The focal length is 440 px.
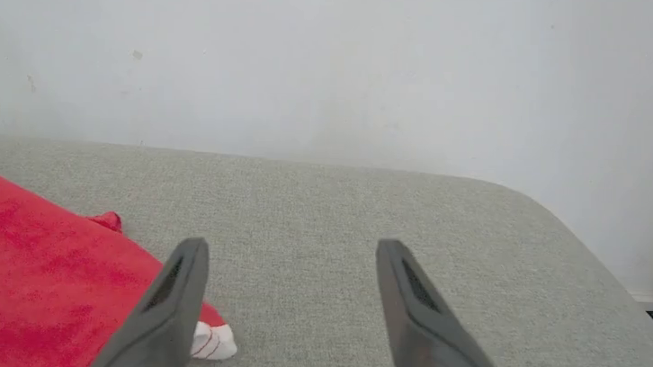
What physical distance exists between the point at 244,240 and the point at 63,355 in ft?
0.44

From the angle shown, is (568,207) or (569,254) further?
(568,207)

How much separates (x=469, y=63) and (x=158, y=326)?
0.52 meters

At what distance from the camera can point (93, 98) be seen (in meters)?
0.52

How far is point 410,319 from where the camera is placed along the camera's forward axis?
0.286ft

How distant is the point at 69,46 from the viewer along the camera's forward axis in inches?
19.13

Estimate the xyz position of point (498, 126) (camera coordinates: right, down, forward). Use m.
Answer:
(0.213, -0.070, 0.572)

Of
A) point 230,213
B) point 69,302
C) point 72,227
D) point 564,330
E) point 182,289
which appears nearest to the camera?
point 182,289

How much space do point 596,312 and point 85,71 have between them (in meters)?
0.55

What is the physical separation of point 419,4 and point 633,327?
363 millimetres

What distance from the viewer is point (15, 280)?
0.695 ft

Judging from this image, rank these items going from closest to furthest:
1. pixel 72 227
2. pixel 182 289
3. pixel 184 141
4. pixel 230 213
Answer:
pixel 182 289
pixel 72 227
pixel 230 213
pixel 184 141

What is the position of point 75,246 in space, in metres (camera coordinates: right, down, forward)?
(-0.135, 0.033, 0.226)

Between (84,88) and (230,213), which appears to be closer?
(230,213)

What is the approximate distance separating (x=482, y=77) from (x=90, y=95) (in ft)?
1.51

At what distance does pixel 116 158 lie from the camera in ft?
1.22

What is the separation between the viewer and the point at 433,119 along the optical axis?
1.845 feet

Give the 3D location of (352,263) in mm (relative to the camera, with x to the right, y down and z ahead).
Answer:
(17, 54, 298)

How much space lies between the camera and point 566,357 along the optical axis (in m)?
0.26

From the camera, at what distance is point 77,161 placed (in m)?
0.35

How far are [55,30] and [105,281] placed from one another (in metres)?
0.38

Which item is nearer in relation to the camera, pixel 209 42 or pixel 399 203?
pixel 399 203

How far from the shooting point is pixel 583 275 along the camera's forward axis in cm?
34.2
